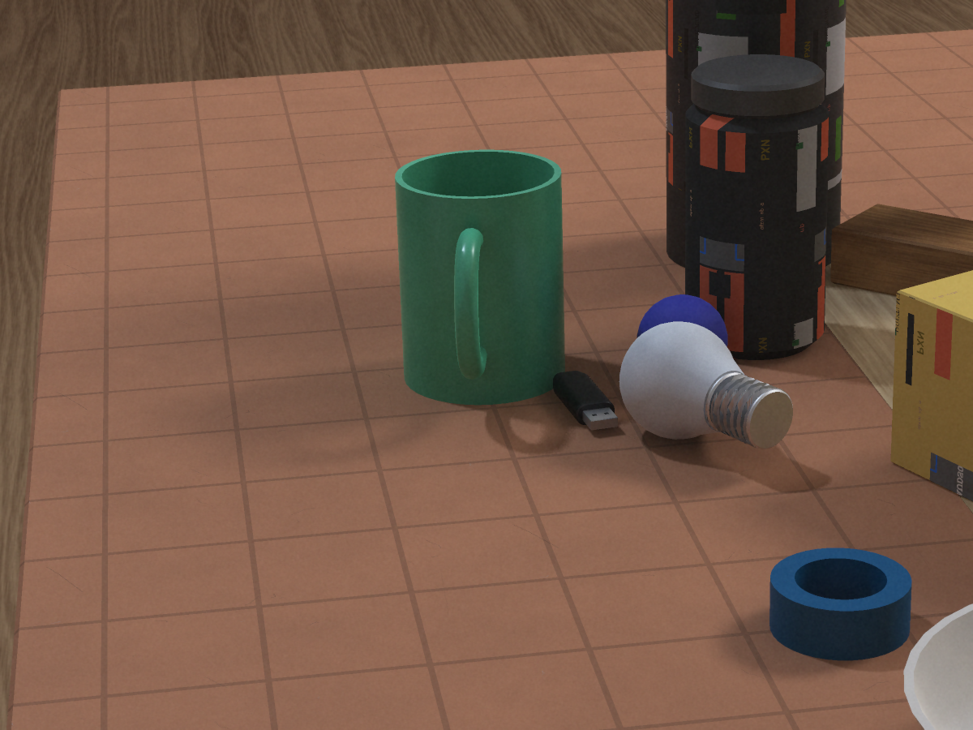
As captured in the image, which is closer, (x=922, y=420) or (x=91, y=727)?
(x=91, y=727)

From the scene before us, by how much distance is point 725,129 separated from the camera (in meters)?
1.034

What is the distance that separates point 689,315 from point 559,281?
59mm

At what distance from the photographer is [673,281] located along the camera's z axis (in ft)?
3.855

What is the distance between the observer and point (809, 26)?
1133 millimetres

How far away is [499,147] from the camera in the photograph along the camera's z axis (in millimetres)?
1404

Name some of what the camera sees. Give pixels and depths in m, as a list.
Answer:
- plug [585, 400]: 1.010 m
- bulb [699, 388]: 0.959 m

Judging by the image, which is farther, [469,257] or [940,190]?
[940,190]

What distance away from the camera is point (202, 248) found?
1.245 meters

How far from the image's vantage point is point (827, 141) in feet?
3.452

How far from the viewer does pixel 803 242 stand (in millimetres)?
1053

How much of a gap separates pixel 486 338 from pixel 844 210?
32.2cm

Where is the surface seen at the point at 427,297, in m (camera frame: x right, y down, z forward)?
(-0.025, -0.029, 1.025)

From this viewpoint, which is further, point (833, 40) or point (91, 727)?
point (833, 40)

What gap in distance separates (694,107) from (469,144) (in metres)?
0.369

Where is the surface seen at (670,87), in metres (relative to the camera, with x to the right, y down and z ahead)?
(0.091, -0.137, 1.172)

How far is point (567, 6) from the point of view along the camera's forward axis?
455.8 cm
